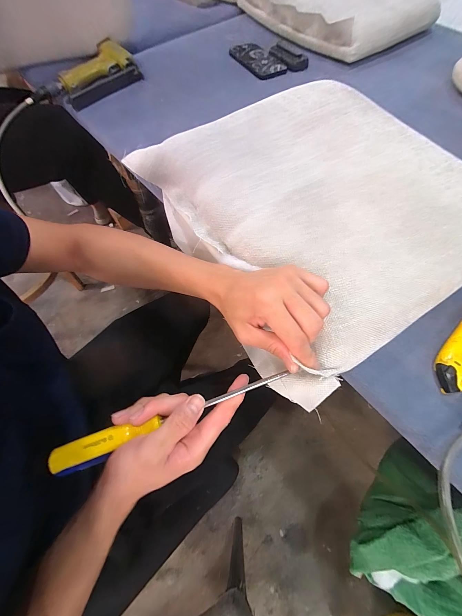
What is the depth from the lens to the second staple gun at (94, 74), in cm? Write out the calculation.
Edge pixels: (34, 102), (120, 45)
Physical size parallel to the image plane ≈ 23.3 cm
Apparent size = √((120 − 34)² + (102 − 45)²) = 103 px
Focal length ≈ 250 px
Distance = focal length × physical size ÷ apparent size = 250 × 23.3 ÷ 103 = 56.6 cm
